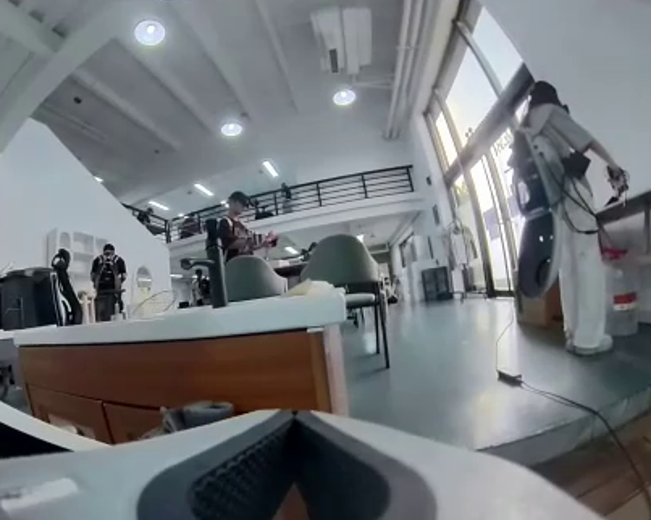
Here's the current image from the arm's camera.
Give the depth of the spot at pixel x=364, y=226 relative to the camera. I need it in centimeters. 673 cm or so.
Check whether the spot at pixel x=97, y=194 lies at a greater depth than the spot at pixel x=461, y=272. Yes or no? no
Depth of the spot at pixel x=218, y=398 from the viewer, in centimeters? I'd estimate 19 cm.
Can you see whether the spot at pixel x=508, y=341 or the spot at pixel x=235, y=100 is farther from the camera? It's the spot at pixel x=235, y=100.
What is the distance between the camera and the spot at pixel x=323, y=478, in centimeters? I'd say 7 cm.
